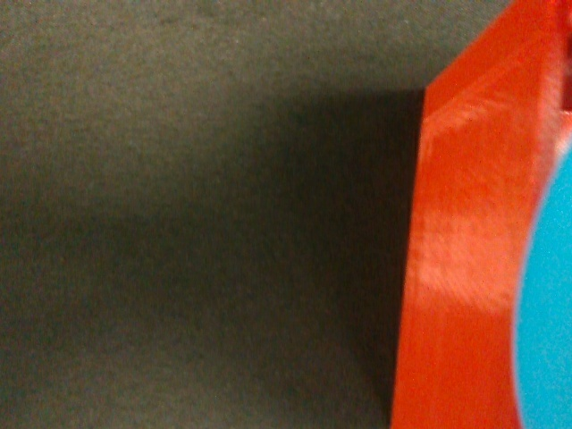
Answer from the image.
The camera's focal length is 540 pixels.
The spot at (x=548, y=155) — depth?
About 0.078 m
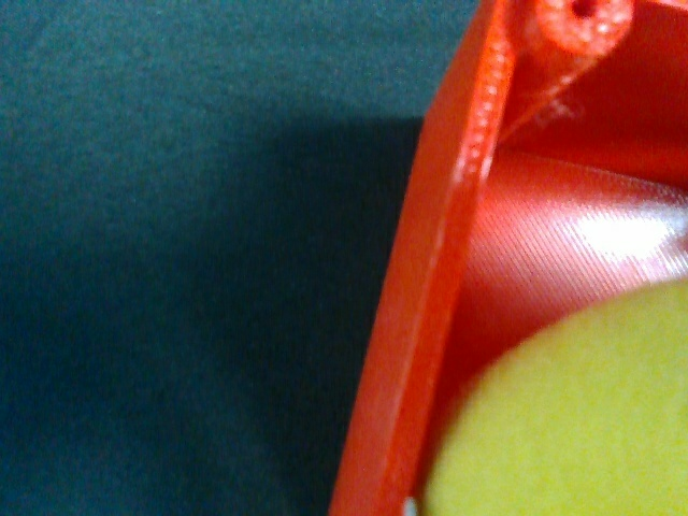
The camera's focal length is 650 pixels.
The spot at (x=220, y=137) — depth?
About 0.144 m
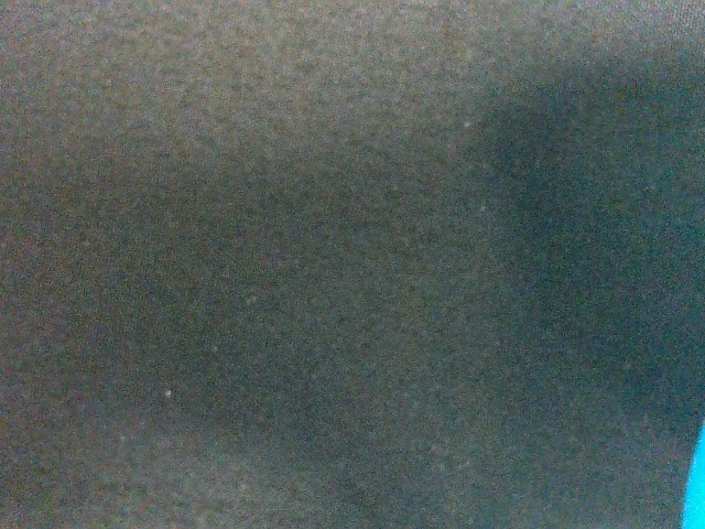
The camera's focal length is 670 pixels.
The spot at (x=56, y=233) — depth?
About 0.113 m
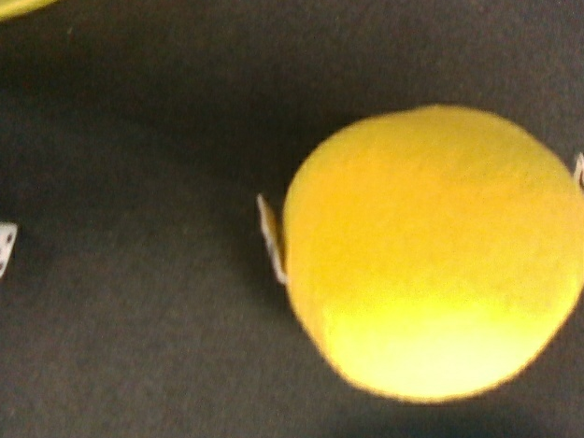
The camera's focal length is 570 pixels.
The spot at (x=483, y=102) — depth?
About 0.166 m
